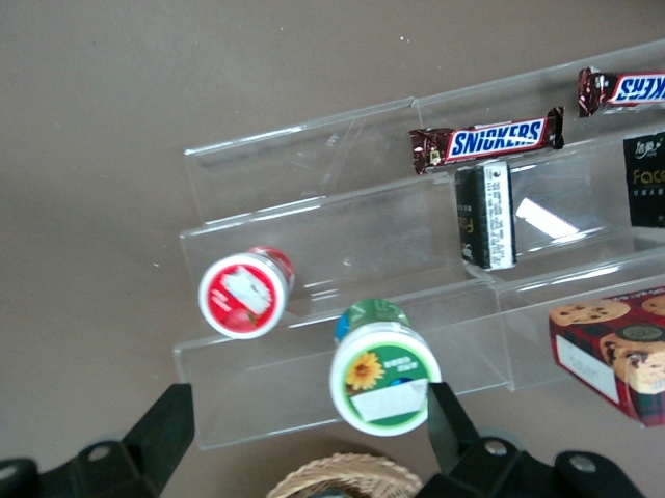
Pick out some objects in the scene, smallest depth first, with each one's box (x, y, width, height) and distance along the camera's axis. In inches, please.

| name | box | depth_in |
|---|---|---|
| cookie box | [550, 286, 115, 140] | 8.3 |
| black box | [455, 162, 61, 108] | 10.9 |
| black box | [623, 132, 42, 96] | 11.9 |
| Snickers bar | [578, 67, 87, 50] | 14.3 |
| Snickers bar | [409, 107, 155, 67] | 14.7 |
| wicker basket | [267, 453, 156, 45] | 15.6 |
| clear plastic tiered tray | [175, 42, 490, 406] | 16.3 |

